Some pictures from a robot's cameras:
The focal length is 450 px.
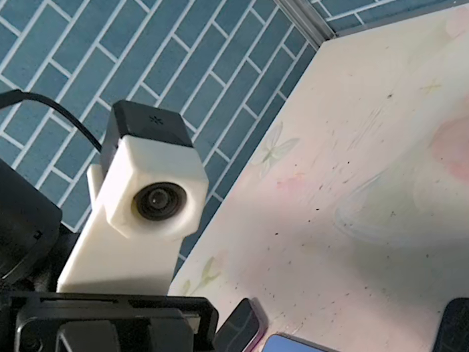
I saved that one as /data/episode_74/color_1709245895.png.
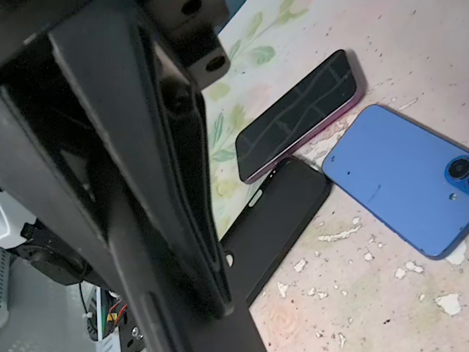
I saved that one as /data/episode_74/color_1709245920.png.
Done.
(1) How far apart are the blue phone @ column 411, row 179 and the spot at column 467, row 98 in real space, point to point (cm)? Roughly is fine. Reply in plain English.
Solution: Roughly 7 cm in a straight line.
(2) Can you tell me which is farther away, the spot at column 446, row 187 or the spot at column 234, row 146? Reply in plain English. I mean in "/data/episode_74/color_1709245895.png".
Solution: The spot at column 234, row 146 lies farther out.
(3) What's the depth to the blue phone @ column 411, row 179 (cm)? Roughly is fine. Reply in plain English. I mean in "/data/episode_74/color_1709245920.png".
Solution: Estimated at 34 cm.
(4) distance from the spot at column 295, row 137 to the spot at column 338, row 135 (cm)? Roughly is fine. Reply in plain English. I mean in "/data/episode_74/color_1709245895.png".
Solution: roughly 11 cm
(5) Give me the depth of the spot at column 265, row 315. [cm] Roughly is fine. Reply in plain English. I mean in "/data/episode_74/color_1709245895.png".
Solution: Estimated at 51 cm.
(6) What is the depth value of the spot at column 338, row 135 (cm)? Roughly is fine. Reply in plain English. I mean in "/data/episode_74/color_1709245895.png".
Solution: About 62 cm.
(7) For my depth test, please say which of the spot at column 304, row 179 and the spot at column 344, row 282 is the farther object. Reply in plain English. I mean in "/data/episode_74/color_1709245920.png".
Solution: The spot at column 304, row 179.
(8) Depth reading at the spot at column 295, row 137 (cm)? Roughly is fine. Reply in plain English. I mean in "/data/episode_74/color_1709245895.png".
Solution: The spot at column 295, row 137 sits about 72 cm away.
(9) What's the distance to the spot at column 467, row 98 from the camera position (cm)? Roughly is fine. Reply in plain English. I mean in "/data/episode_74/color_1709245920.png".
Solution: Approximately 35 cm.
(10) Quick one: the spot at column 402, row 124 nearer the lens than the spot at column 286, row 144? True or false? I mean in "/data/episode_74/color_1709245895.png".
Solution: True
